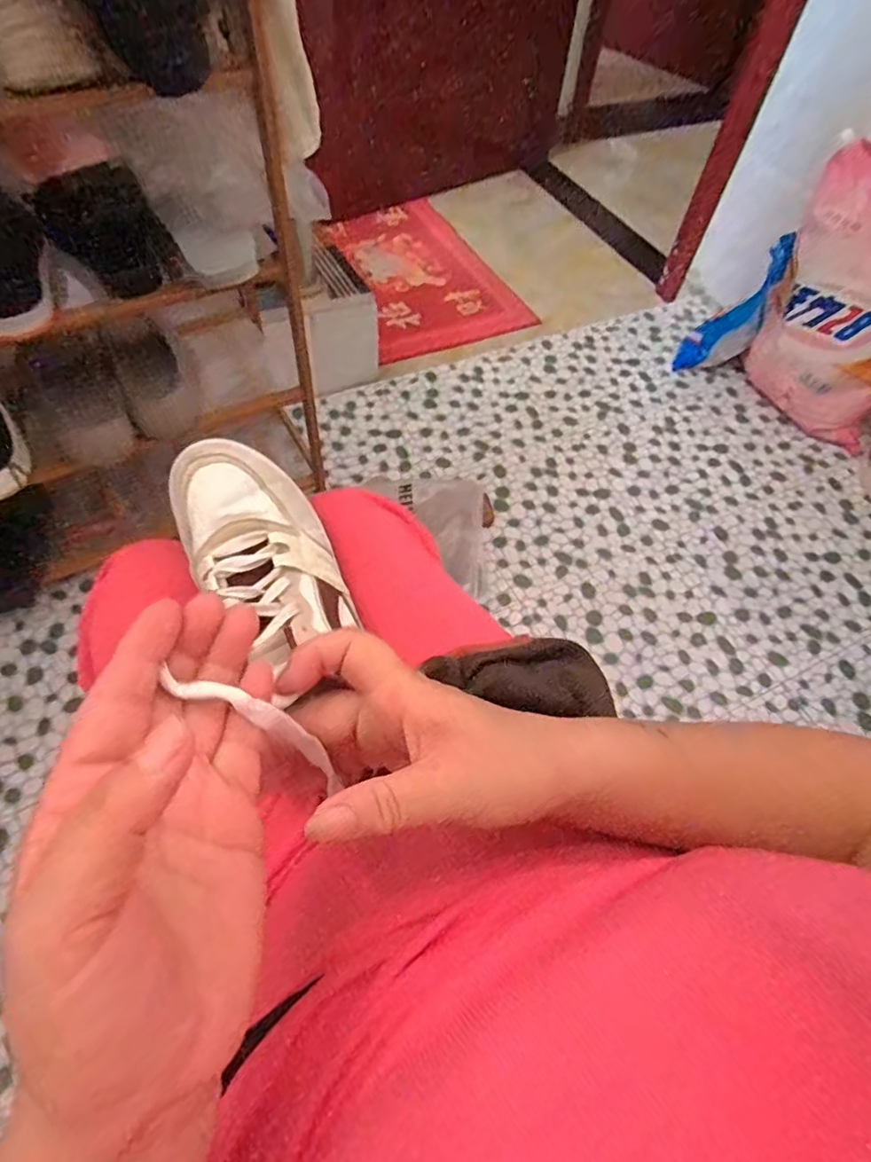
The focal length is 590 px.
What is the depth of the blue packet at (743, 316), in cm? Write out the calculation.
Edges: (796, 240), (672, 370)
Real span ≈ 38.2 cm
Span in pixels = √((796 − 672)² + (370 − 240)²) = 180 px
Depth = focal length × real span ÷ span in pixels = 590 × 38.2 ÷ 180 = 125.2 cm
